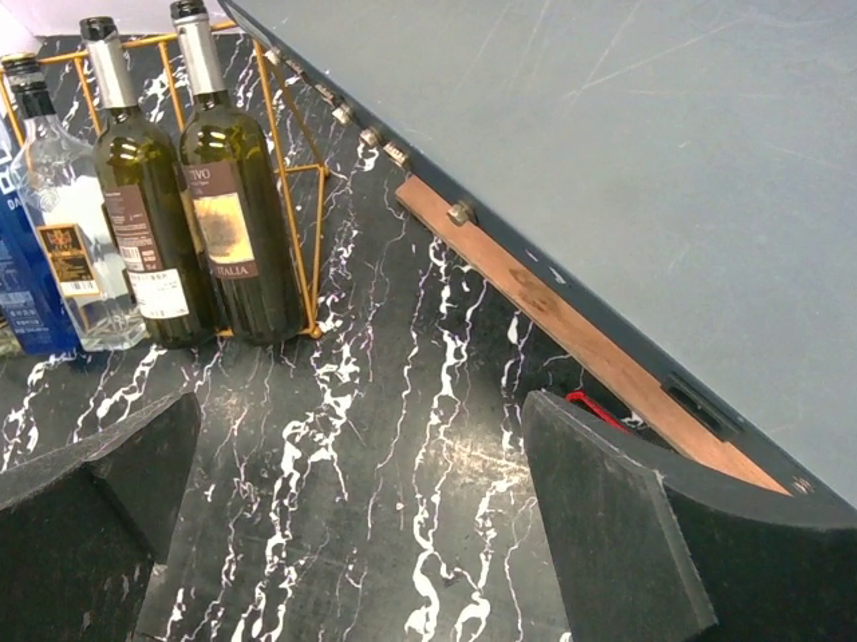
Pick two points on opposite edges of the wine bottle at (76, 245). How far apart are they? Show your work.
True size ≈ 27.9 cm
Endpoints: (20, 53), (107, 350)
Size in the image = √((107 − 20)² + (350 − 53)²) = 309 px
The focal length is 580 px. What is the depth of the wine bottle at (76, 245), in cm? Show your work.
Distance = focal length × true size ÷ size in the image = 580 × 27.9 ÷ 309 = 52.4 cm
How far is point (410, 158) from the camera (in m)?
0.283
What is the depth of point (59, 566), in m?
0.081
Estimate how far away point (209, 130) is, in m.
0.472
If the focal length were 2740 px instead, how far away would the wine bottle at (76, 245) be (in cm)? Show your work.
Distance = focal length × true size ÷ size in the image = 2740 × 27.9 ÷ 309 = 247.4 cm
